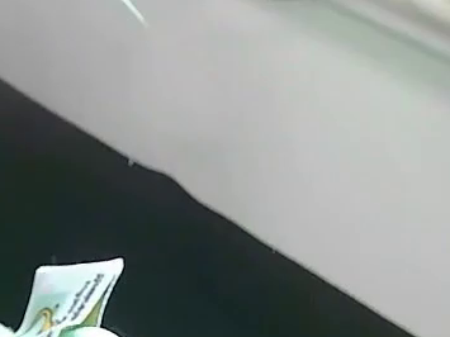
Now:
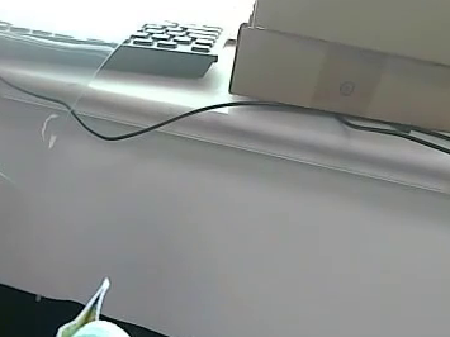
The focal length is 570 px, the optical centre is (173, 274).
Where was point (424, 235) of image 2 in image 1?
out of view
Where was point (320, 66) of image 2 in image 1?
out of view
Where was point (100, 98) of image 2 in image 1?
out of view
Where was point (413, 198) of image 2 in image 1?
out of view
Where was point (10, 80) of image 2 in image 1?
out of view
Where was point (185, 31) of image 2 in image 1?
out of view
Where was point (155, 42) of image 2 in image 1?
out of view
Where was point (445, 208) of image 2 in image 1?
out of view
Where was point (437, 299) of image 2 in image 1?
out of view
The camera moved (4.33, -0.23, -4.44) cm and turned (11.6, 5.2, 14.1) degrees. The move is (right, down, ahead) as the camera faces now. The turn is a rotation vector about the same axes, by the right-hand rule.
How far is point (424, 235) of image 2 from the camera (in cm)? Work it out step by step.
In image 1: out of view, so can't triangulate
Depth ≈ 47.4 cm
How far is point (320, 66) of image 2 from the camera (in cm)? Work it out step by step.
In image 1: out of view, so can't triangulate
Depth ≈ 41.6 cm
